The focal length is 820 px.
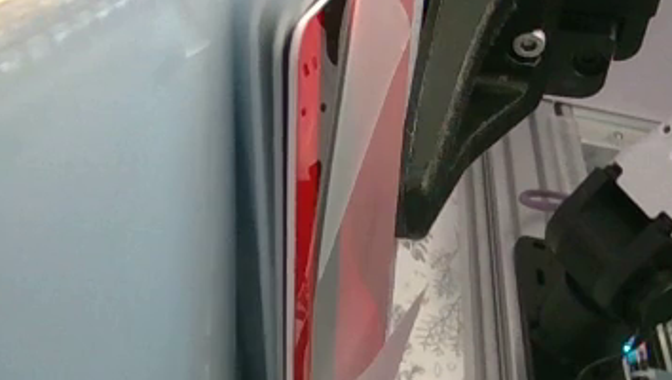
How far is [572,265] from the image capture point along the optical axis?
1.759ft

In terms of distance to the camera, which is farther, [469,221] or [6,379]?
[469,221]

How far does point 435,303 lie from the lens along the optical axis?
2.066 ft

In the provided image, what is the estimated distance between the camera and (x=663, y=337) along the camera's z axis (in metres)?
0.625

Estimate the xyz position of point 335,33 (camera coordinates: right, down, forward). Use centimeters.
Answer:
(0.0, -1.7, 8.8)

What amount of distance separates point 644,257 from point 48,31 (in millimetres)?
487

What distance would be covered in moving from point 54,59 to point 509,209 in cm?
68.8

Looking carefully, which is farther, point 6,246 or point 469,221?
point 469,221

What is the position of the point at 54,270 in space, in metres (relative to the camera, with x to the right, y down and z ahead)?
(-0.022, 0.006, 0.062)

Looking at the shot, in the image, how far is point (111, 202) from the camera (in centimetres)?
6.7

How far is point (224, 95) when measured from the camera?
0.260 feet

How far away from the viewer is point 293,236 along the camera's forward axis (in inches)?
3.41

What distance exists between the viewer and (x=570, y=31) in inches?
7.68

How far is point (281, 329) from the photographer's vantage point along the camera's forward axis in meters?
0.087

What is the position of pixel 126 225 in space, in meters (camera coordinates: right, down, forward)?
(-0.018, 0.003, 0.069)

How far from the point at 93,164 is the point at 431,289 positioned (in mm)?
586

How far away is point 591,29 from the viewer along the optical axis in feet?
0.642

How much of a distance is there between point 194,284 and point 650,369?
23.56 inches

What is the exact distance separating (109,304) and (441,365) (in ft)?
1.766

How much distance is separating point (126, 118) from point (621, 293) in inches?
19.46
